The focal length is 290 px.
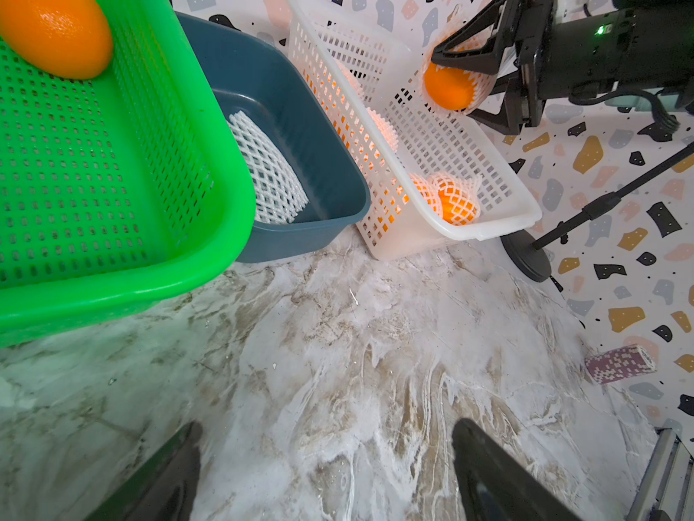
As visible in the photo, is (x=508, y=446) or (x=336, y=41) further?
(x=336, y=41)

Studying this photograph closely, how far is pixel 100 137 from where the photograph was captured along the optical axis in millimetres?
229

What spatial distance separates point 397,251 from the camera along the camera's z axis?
31.0cm

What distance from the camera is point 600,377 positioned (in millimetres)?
466

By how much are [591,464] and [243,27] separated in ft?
2.354

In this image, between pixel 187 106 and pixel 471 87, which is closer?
pixel 187 106

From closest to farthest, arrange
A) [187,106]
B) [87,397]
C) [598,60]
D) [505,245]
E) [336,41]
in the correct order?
[87,397] < [187,106] < [598,60] < [336,41] < [505,245]

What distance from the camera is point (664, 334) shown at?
1.728 feet

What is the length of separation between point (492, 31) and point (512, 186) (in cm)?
19.4

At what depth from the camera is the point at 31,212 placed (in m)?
0.177

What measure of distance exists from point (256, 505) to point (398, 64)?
0.557 metres

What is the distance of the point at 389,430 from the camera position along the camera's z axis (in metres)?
0.242

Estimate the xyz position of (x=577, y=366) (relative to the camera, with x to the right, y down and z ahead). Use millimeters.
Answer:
(349, 152, 467)

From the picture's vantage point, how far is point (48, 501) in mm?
125

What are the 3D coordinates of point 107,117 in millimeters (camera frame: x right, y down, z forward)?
(-208, -115, 241)

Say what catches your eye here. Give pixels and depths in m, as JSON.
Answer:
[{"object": "wrapped orange", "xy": [450, 85], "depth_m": 0.327}]

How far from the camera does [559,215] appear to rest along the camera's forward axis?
621 millimetres

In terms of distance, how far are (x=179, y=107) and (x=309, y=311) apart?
0.564 feet
